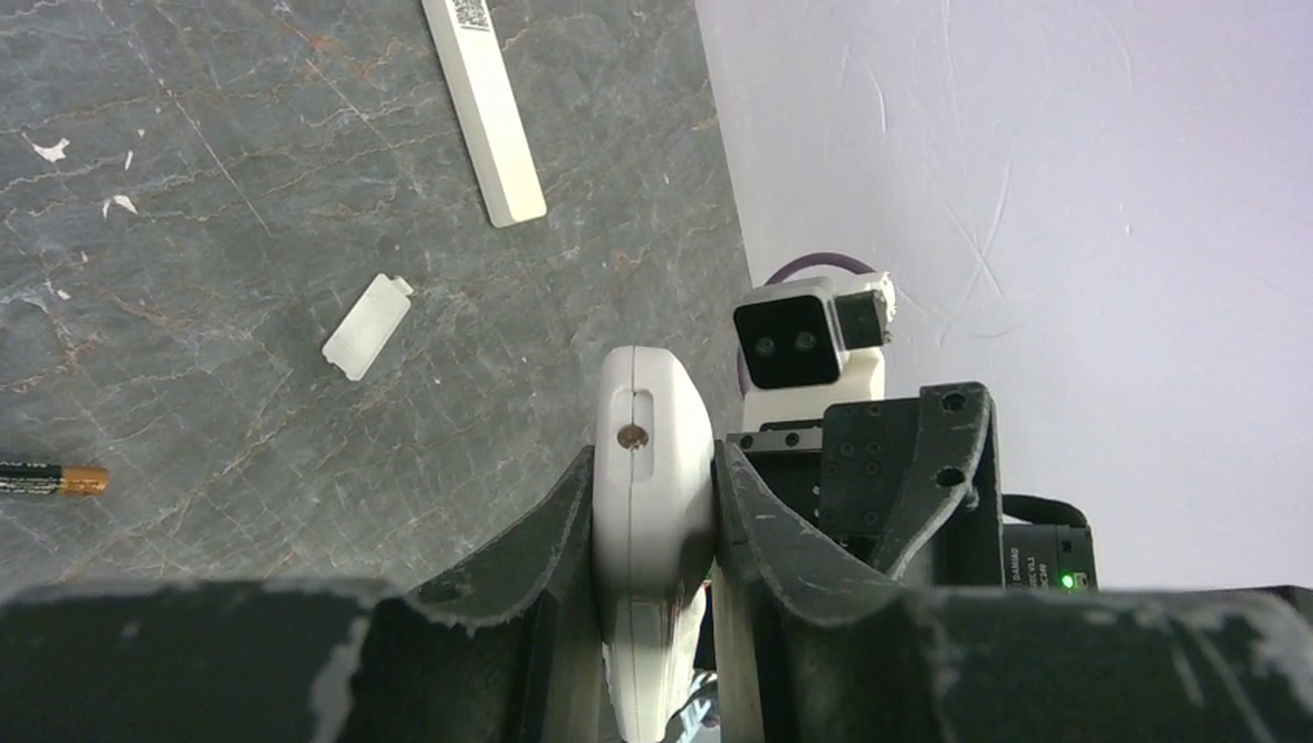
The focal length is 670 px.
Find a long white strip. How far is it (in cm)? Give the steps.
Location: (466, 31)
Edge pixels: (459, 115), (512, 99)
Size in the image = sqrt((512 - 459)^2 + (115 - 99)^2) = 55 px
Actual size ≈ 3.5 cm
Depth = focal length * actual size / size in the image = 670 * 3.5 / 55 = 42.6 cm
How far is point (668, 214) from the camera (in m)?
0.617
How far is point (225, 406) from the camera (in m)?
0.279
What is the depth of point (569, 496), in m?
0.108
